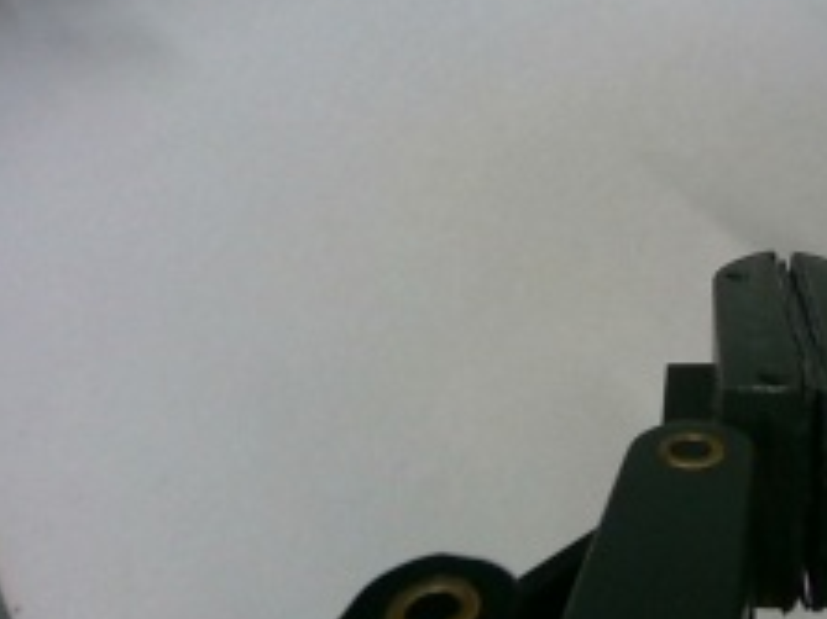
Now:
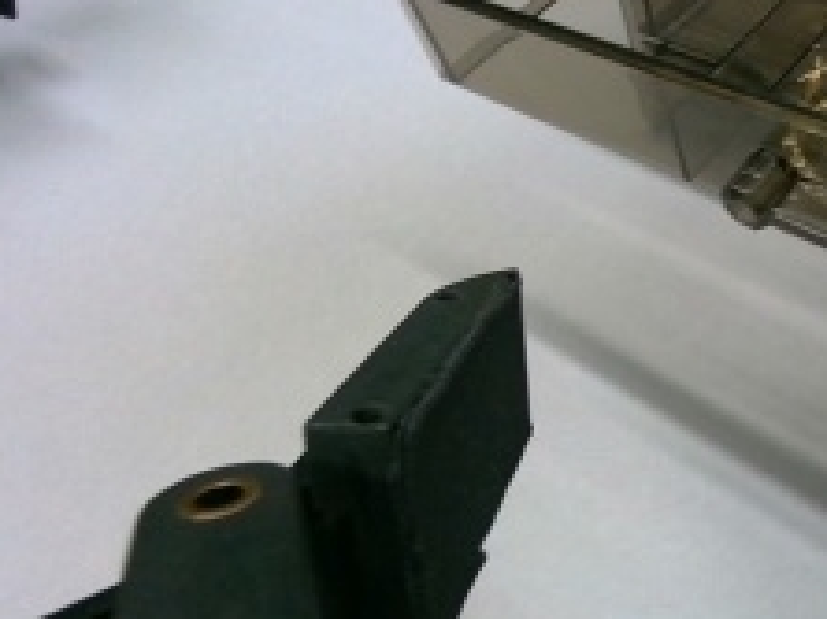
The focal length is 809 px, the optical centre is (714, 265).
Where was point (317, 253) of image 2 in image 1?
[575, 173]
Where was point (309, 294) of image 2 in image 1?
[571, 228]
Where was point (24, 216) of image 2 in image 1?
[216, 53]
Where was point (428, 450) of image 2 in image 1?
on the gripper
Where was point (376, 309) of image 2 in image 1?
[657, 267]
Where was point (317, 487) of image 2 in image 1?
on the gripper
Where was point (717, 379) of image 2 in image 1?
out of view
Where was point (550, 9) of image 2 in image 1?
out of view
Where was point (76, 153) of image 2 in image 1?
out of view
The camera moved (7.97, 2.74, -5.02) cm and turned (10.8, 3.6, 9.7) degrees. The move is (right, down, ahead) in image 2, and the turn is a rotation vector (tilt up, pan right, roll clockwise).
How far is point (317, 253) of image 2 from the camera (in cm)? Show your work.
In image 1: (575, 173)
Lens distortion: small
With the camera's turn undone = (575, 173) rotated by (-10.8, -3.6, -9.7) degrees = (521, 355)
Disparity in x = 521 − 317 = 204 px
Pixels from centre = 521 − 714 = -193 px
Depth = (focal length × move right − pixels from centre × move ahead) / disparity = (809 × 7.97 − (-193) × (-5.02)) / 204 = (6447.73 − 968.86) / 204 = 5478.87 / 204 = 26.9 cm
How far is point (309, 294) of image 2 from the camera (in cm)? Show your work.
In image 1: (571, 228)
Lens distortion: small
With the camera's turn undone = (571, 228) rotated by (-10.8, -3.6, -9.7) degrees = (525, 411)
Disparity in x = 525 − 309 = 216 px
Pixels from centre = 525 − 714 = -189 px
Depth = (focal length × move right − pixels from centre × move ahead) / disparity = (809 × 7.97 − (-189) × (-5.02)) / 216 = (6447.73 − 948.78) / 216 = 5498.95 / 216 = 25.5 cm
